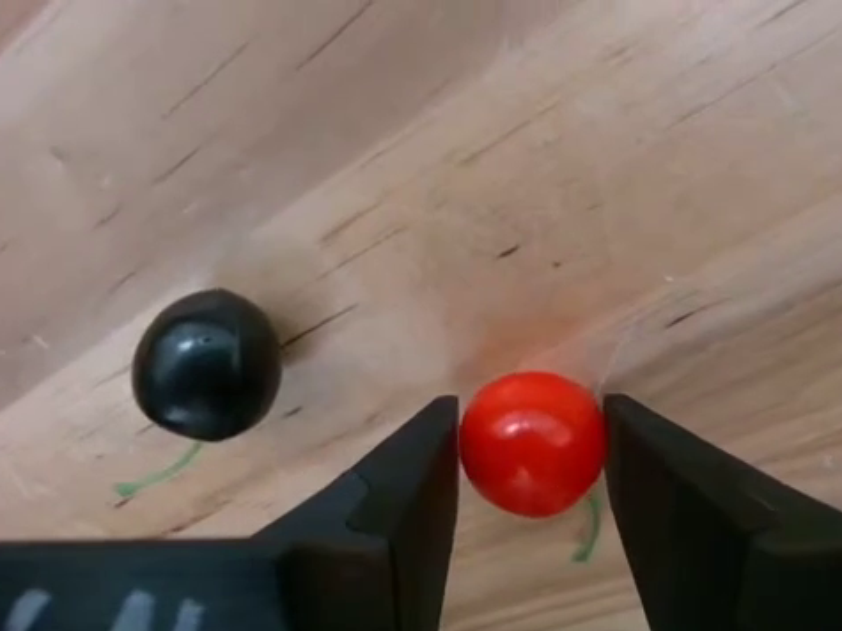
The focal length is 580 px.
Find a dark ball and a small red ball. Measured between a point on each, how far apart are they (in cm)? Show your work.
Dark ball: pixel (210, 362), depth ≈ 9.3 cm
Small red ball: pixel (530, 442), depth ≈ 9.4 cm
Difference in the image plane ≈ 5.4 cm
Depth difference = 9.4 - 9.3 = 0.1 cm
Distance = √(difference in the image plane² + depth difference²) = √(5.4² + 0.1²) = 5.4 cm
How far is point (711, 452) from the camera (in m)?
0.078
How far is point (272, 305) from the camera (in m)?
0.107
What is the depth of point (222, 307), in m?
0.095
